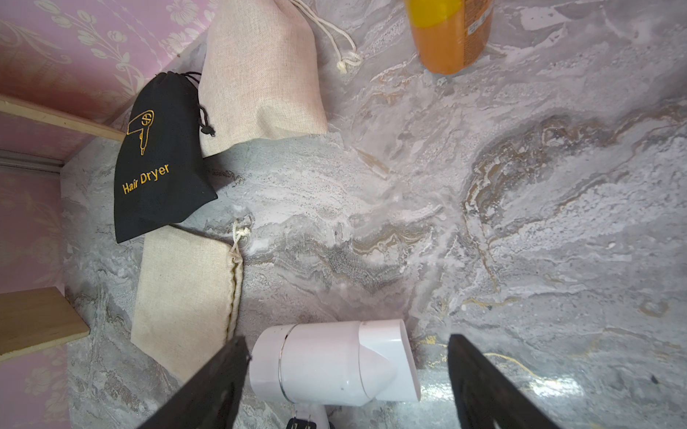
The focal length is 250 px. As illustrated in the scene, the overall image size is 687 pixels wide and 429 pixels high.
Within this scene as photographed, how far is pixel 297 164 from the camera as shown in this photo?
1.046ft

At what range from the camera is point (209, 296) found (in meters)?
0.373

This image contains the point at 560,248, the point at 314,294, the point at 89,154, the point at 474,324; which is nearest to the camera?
the point at 560,248

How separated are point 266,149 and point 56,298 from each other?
650 millimetres

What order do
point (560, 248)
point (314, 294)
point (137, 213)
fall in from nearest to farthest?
point (560, 248)
point (314, 294)
point (137, 213)

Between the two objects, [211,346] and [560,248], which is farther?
[211,346]

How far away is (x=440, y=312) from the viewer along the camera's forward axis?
0.240 m

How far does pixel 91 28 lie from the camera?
39.0 centimetres

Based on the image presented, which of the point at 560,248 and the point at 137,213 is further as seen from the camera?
the point at 137,213

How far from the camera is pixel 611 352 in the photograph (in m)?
0.189

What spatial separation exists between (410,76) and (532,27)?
0.357 feet

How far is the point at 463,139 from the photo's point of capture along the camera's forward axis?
0.238 m

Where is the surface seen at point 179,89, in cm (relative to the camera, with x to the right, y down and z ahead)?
(-23.6, -16.9, 35.1)

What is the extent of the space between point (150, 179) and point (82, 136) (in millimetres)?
447

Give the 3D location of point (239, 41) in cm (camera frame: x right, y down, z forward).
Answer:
(-12.0, -18.7, 28.1)

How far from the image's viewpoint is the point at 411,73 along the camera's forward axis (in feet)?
0.858

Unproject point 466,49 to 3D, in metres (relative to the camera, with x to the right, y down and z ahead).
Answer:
(0.104, -0.131, 0.206)

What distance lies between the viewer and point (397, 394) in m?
0.217

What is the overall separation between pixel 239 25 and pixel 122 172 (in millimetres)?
268

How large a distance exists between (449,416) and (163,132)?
1.519 feet

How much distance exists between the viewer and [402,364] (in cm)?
21.0

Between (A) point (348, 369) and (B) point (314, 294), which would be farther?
(B) point (314, 294)

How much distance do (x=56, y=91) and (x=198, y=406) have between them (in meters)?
0.715
